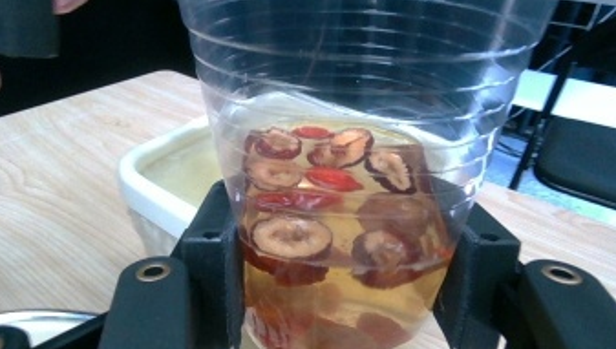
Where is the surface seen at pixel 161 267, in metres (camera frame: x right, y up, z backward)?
(-0.025, -0.016, -0.067)

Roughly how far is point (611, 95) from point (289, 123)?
6.430 feet

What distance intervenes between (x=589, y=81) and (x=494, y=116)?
2043 mm

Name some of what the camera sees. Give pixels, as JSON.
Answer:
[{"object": "clear plastic cup", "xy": [362, 150]}]

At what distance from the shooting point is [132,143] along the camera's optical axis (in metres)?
0.52

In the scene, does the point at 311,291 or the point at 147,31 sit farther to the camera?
the point at 147,31

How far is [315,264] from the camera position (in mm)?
72

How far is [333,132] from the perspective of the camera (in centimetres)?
6.2

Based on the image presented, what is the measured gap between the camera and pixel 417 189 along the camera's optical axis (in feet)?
0.22

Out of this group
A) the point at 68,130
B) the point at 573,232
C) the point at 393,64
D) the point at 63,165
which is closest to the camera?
the point at 393,64

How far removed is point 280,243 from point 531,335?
0.147ft

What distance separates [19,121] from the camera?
0.56 m

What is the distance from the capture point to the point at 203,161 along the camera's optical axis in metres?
0.27

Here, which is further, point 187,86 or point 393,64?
point 187,86

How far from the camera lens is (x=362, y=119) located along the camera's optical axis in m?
0.06

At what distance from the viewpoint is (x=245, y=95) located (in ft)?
0.20

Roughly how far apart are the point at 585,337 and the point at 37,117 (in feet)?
2.23

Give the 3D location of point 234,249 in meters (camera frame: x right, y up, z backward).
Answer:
(-0.015, -0.015, -0.078)
